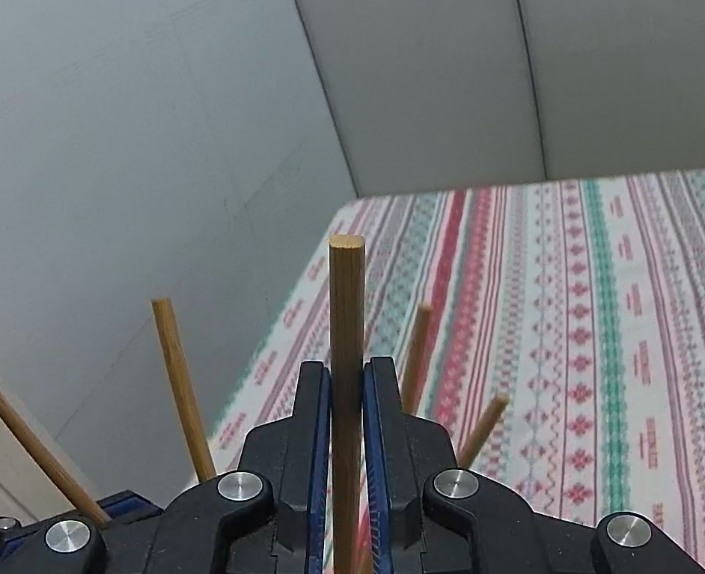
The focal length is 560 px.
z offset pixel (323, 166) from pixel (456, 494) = 952 mm.
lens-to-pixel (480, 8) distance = 831 mm.
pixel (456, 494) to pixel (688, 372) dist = 357 mm.
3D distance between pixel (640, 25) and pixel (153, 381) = 897 mm.
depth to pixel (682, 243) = 439 mm.
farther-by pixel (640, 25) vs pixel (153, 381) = 127 mm.
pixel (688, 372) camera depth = 341 mm.
